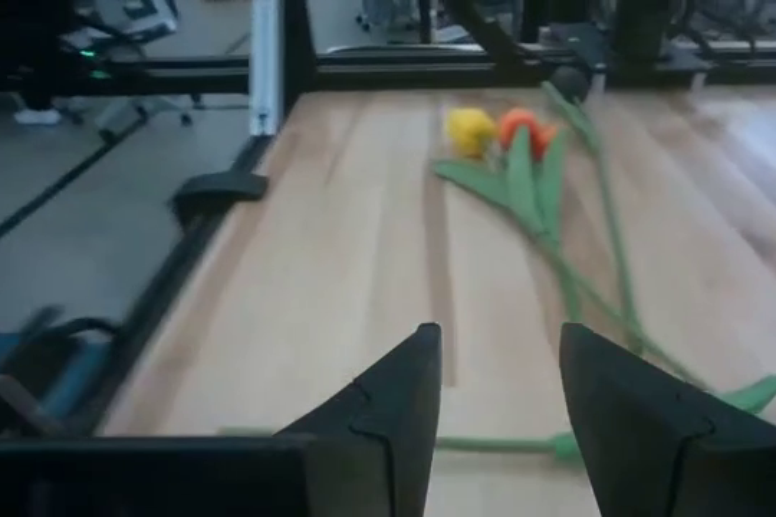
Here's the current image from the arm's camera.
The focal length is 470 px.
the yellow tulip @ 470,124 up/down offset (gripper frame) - up 1 inch
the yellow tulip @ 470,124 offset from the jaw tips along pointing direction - 11 inches
